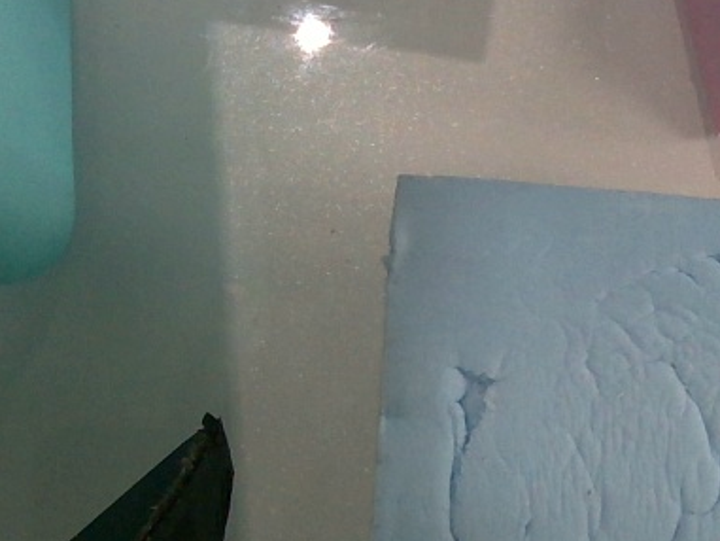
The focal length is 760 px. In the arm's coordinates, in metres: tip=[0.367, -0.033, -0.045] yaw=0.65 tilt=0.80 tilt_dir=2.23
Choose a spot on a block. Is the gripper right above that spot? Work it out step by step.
Block: pixel (652, 481)
Going straight down, the gripper lands at: (515, 416)
Gap right in the picture ≈ 0.013 m
Gap up in the picture ≈ -0.008 m
Picture right, in the arm's axes = (cos(yaw), sin(yaw)) = (cos(0.65), sin(0.65)) = (0.796, 0.605)
Picture up, in the arm's axes = (-sin(yaw), cos(yaw)) = (-0.605, 0.796)
Move = gap right * picture right + gap up * picture up = 0.013 * (0.796, 0.605) + (-0.008) * (-0.605, 0.796) = (0.015, 0.001) m
New position = tip + move = (0.367, -0.033) + (0.015, 0.001) = (0.382, -0.032) m
Length of the move = sqrt(0.015^2 + 0.001^2) = 0.015 m
Lined up (within 0.02 m)? 0.015 < 0.02, so yes
